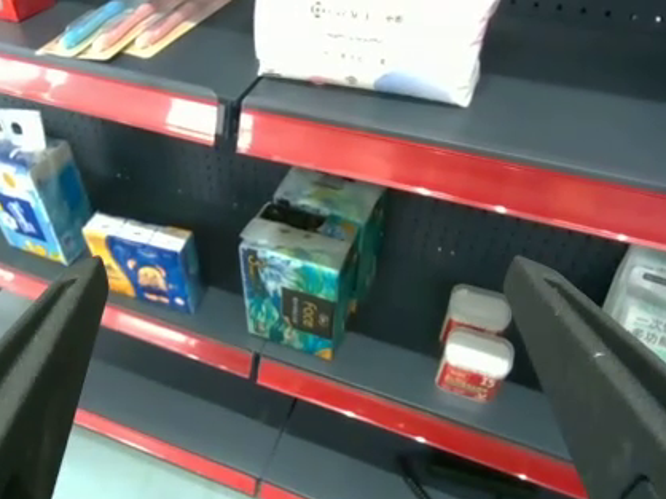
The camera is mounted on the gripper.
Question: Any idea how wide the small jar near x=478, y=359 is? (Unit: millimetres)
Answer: 77 mm.

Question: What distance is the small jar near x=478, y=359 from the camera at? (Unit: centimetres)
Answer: 65.7 cm.

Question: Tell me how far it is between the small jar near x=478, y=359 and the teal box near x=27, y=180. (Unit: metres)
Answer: 0.648 m.

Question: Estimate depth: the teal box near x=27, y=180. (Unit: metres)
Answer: 0.731 m.

